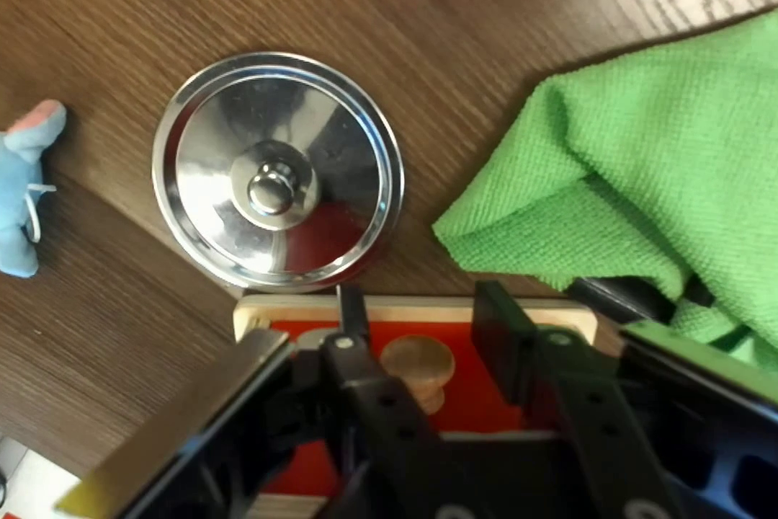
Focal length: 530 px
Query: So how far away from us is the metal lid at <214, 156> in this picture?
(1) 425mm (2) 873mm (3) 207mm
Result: 3
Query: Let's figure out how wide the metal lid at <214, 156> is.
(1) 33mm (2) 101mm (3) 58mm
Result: 2
